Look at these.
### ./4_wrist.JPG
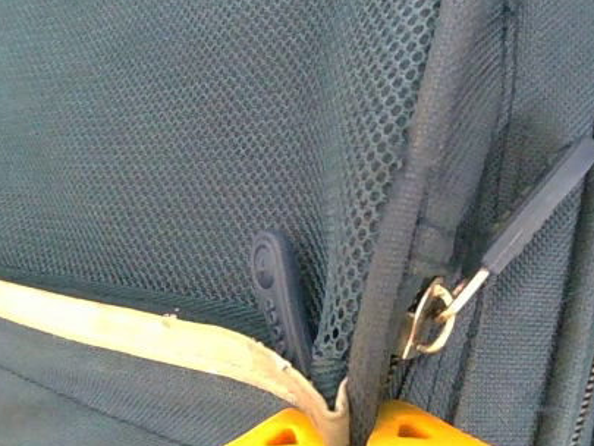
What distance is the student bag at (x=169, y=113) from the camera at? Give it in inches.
4.9
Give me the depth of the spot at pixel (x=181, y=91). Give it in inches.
4.8
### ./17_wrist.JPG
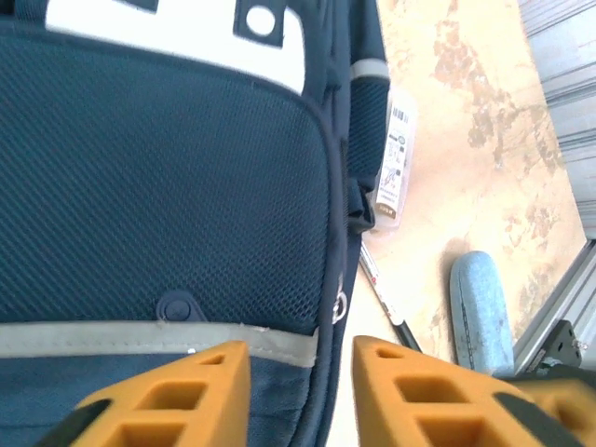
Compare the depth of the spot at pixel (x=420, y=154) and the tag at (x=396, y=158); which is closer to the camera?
tag at (x=396, y=158)
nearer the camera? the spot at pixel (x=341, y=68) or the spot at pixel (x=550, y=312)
spot at pixel (x=341, y=68)
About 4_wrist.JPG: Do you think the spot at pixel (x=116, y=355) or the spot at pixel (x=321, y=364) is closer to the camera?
spot at pixel (x=321, y=364)
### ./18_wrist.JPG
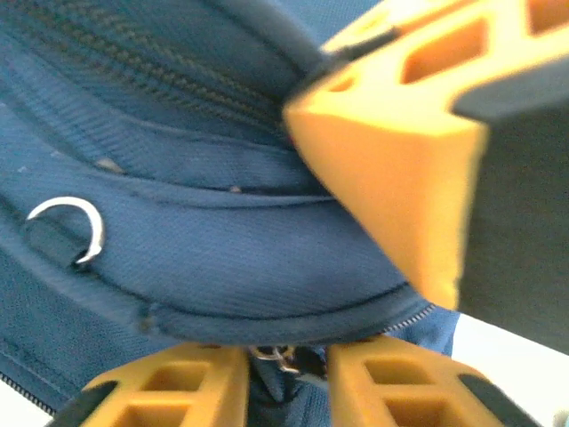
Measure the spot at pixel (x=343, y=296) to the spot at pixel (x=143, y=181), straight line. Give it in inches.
1.8
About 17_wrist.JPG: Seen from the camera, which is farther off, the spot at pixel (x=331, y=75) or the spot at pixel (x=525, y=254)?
spot at pixel (x=525, y=254)
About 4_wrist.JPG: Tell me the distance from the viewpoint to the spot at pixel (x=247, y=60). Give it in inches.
4.4
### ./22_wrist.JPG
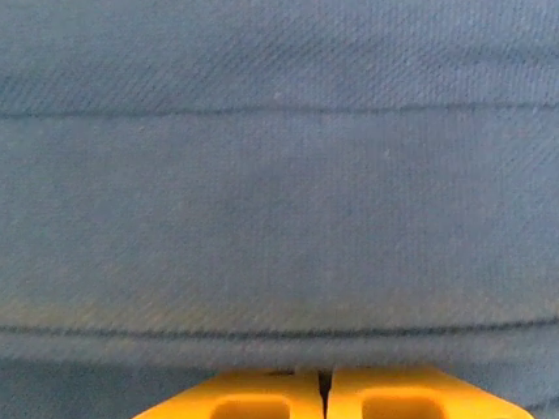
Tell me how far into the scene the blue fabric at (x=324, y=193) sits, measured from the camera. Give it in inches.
3.1
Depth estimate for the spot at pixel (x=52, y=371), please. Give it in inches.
4.1
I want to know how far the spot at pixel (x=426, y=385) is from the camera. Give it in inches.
2.8
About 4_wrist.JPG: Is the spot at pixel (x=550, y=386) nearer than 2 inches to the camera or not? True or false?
false
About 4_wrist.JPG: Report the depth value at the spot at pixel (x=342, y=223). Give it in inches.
3.3
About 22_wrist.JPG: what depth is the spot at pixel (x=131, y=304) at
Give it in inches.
3.0
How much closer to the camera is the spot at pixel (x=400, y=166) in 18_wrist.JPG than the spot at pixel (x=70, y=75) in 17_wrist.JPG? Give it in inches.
3.6
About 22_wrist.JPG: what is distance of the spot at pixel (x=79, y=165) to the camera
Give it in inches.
3.5
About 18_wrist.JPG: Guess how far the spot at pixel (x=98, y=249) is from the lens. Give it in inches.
2.5
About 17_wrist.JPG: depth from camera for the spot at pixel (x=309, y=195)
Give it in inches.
6.0
